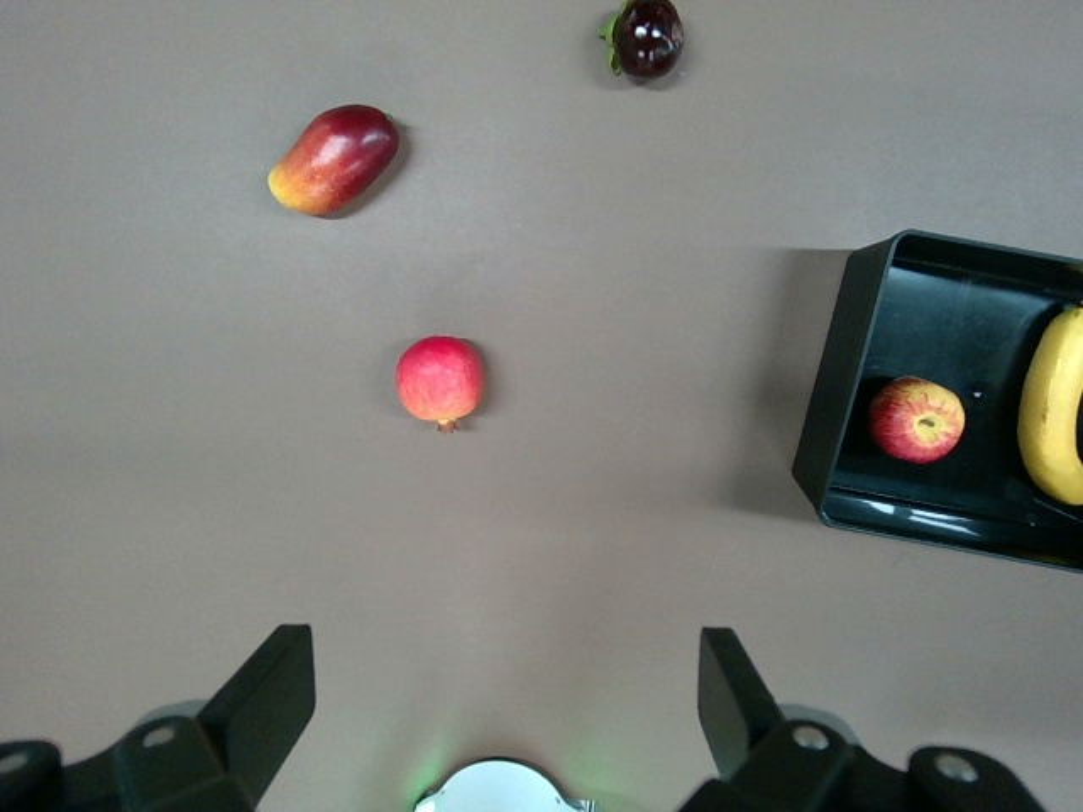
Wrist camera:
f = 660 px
in the frame, does the all-red round fruit near (437,373) sit left or right of the red-and-yellow apple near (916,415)?
=> left
Taking the all-red round fruit near (437,373) as the reference point, is the curved yellow banana to the right or to the left in the picture?
=> right
Is the all-red round fruit near (437,373) narrow enough for the robot's fingers, which open to 0.04 m?
=> No
